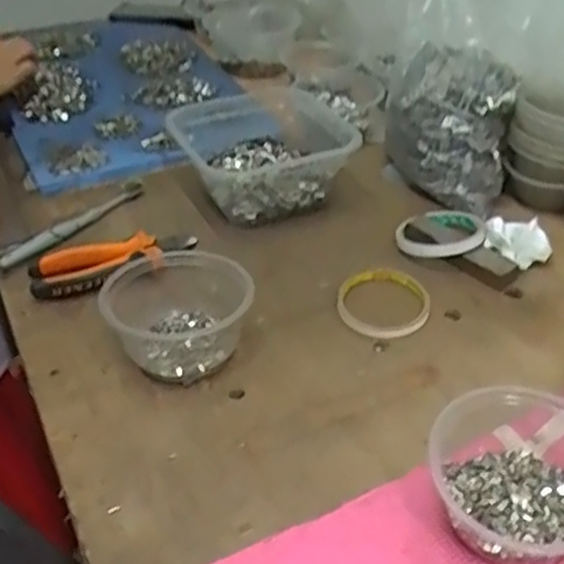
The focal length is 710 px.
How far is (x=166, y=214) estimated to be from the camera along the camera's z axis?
0.775m

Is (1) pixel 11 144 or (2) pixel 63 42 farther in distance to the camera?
(2) pixel 63 42

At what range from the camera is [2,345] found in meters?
0.947

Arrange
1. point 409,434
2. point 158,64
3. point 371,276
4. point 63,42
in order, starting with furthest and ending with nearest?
point 63,42 > point 158,64 > point 371,276 > point 409,434

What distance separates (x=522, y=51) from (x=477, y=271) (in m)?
0.289

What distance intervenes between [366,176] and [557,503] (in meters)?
0.455

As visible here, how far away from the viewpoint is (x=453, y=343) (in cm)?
58.6

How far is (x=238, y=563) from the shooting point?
425mm

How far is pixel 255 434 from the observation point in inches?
20.30

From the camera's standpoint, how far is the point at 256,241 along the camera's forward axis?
2.417 ft

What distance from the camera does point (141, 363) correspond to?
56.1cm

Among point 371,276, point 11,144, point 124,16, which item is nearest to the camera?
point 371,276

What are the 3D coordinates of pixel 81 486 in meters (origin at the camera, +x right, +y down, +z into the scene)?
(-0.137, 0.140, 0.488)

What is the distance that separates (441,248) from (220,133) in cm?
32.0

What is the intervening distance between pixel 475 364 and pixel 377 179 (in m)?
0.291

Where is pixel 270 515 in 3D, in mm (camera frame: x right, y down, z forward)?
(-8, 152, 459)

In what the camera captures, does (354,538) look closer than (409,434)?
Yes

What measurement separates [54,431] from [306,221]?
0.334m

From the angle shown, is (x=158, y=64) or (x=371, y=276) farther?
(x=158, y=64)

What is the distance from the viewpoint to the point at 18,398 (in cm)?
101.9

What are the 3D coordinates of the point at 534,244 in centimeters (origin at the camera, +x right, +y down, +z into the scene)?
(24.0, -3.6, 66.1)

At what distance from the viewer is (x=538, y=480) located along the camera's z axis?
1.411 ft

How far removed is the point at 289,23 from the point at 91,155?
401 mm
